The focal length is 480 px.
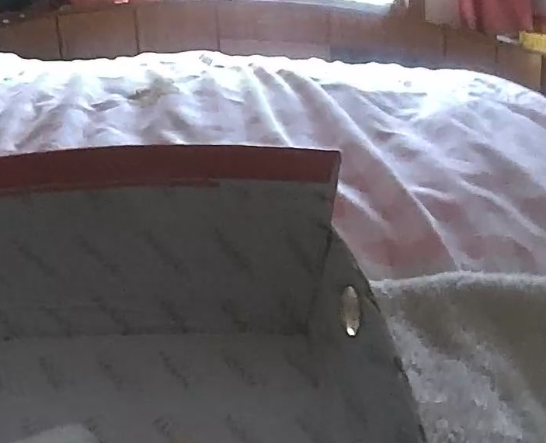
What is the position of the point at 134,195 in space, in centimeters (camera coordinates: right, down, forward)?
(-4.8, -1.0, 16.4)

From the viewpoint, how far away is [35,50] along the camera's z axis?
81.28 inches

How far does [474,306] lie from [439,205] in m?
0.09

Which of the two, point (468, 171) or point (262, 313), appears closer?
point (262, 313)

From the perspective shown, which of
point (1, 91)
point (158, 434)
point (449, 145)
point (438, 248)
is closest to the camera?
point (158, 434)

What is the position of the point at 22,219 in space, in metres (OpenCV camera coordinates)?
(-0.093, -0.004, 0.162)

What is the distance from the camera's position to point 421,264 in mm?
266

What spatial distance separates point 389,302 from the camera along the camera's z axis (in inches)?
9.28

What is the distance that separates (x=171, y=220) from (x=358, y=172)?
0.661 feet

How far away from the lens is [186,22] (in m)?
2.13

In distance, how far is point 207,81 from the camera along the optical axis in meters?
0.48

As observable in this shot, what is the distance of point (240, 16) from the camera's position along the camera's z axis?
2.14m

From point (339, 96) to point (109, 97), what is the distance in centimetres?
22.5

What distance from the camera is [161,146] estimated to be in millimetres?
156

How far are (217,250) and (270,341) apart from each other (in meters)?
0.05

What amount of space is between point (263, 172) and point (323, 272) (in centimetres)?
4.9

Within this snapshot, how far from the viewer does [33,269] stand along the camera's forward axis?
0.570ft

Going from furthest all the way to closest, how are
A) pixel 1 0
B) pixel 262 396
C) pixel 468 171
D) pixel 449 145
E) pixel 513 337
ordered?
pixel 1 0 → pixel 449 145 → pixel 468 171 → pixel 513 337 → pixel 262 396

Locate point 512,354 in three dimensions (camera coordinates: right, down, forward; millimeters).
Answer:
(126, 56, 215)

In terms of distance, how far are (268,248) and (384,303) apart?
8.4 cm

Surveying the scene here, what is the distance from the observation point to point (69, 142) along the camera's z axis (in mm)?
357

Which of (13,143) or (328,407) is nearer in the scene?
(328,407)

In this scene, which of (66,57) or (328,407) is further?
(66,57)
